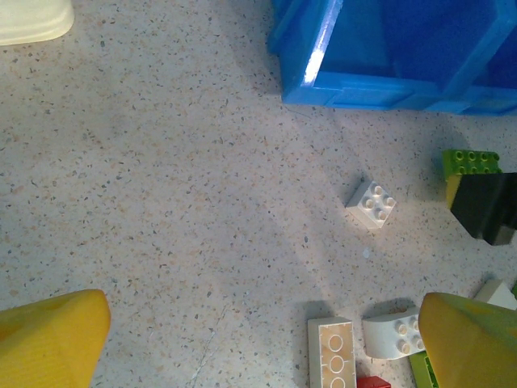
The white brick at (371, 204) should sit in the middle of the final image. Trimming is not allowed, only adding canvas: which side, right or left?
right
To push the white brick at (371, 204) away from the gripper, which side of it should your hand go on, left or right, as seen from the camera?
left
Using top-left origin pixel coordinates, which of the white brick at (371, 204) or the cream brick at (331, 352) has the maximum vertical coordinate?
the cream brick
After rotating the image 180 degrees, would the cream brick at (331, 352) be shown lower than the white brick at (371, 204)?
no
